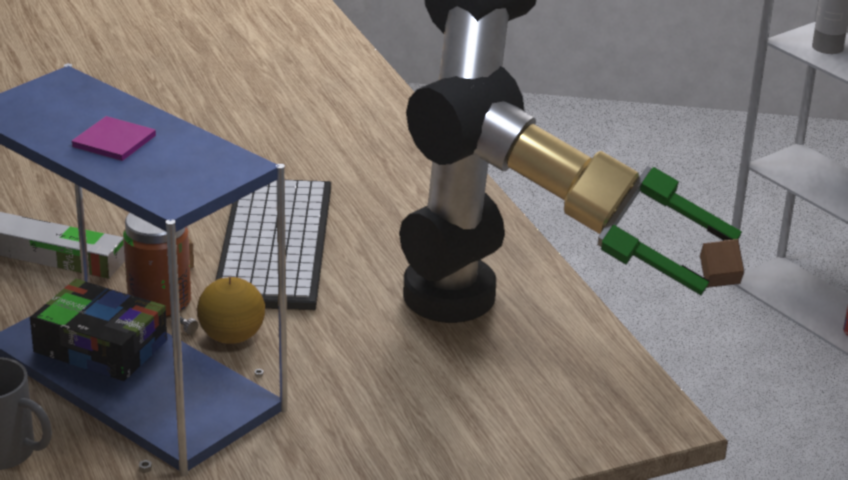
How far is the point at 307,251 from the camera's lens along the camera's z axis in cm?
227.3

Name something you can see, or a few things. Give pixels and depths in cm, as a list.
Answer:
- keyboard (259, 242): 229.4 cm
- box (99, 329): 202.5 cm

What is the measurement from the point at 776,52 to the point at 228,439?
2.61 metres

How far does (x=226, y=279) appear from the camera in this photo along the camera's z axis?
6.917 ft

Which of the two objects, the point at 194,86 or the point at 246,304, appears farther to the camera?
the point at 194,86

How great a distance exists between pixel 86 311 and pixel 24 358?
9.2cm

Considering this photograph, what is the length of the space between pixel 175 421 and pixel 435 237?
0.39 metres

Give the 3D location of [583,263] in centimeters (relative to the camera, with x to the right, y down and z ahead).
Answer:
(33.6, 5.0, 372.0)

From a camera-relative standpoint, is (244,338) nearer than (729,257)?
No

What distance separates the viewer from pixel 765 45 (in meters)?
3.38

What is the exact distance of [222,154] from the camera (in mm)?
1864

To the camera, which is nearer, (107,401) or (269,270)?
(107,401)

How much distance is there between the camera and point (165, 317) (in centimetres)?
207.9

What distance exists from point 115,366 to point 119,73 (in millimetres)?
820

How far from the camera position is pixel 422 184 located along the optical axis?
246.3 cm

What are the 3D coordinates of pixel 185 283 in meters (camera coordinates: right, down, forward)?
(-0.292, 0.053, 2.159)

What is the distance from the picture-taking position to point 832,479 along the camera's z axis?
123.48 inches

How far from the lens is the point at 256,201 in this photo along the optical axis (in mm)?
2376
